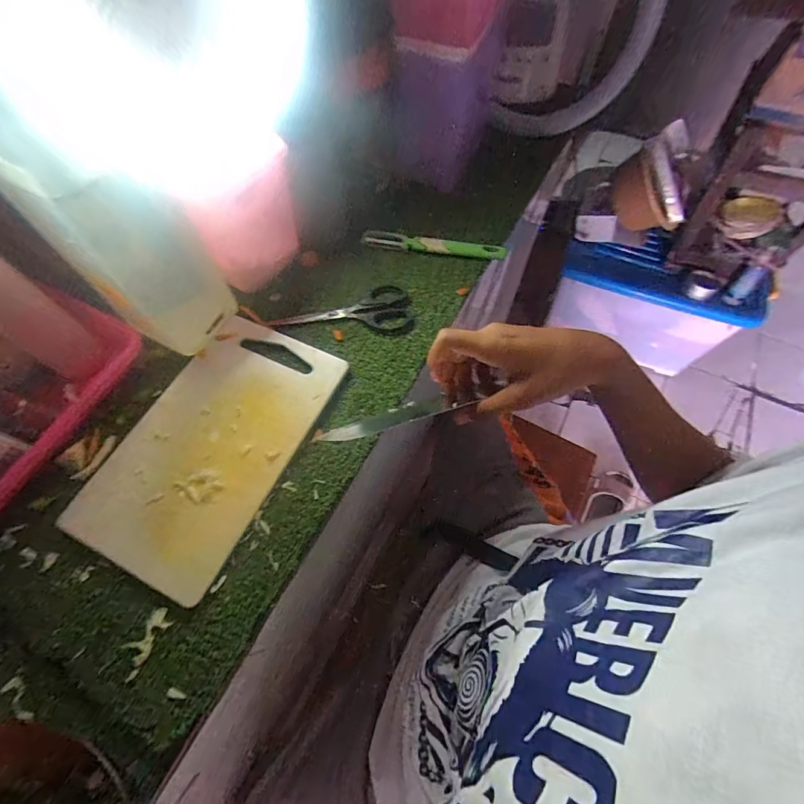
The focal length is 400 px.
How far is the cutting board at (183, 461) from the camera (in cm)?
37.1
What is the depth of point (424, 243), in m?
0.480
